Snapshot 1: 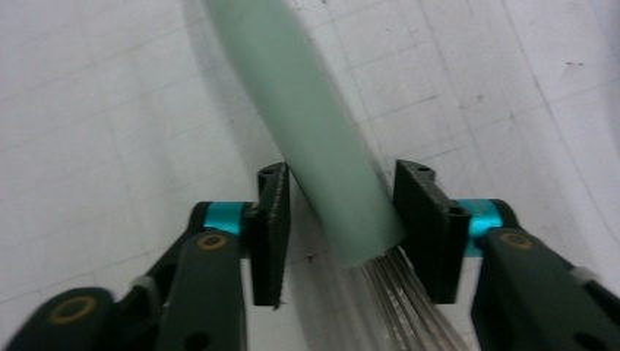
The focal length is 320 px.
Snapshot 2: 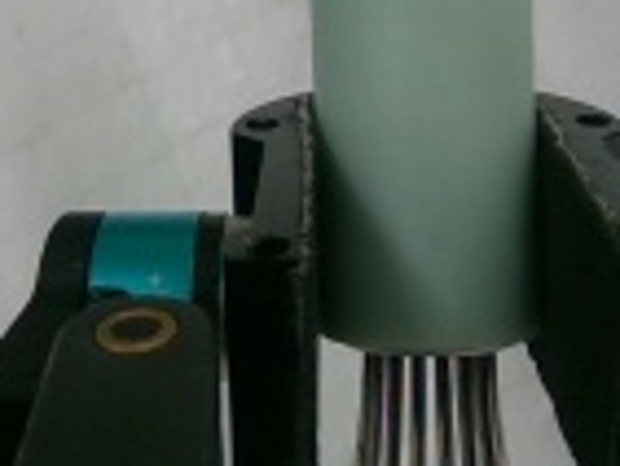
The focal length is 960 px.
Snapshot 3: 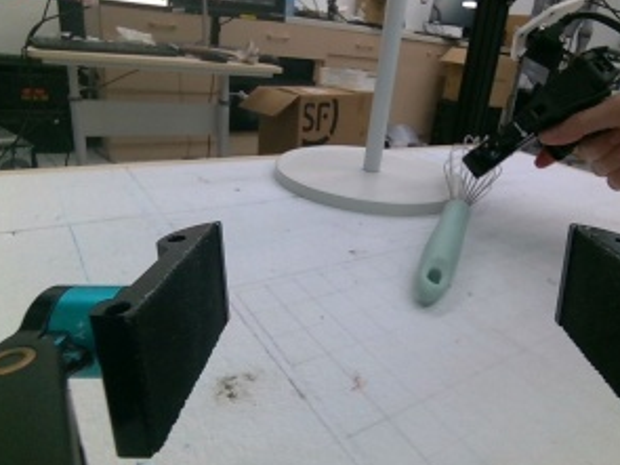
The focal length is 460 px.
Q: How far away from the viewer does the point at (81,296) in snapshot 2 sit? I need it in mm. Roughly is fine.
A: 82 millimetres
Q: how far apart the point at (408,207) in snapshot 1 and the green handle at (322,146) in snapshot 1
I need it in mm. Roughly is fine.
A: 28 millimetres
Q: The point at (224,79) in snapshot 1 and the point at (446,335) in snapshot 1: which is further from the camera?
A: The point at (224,79) in snapshot 1
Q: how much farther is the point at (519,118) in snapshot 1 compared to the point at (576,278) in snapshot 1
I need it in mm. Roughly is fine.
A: 50 millimetres
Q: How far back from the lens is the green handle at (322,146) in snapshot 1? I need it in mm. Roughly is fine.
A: 86 millimetres
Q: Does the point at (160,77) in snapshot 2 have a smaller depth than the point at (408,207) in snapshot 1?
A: Nope
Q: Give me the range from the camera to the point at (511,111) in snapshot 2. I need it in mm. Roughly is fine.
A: 94 millimetres
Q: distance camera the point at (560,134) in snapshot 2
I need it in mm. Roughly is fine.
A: 94 millimetres
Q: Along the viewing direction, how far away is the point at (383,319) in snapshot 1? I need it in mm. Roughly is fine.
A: 97 millimetres
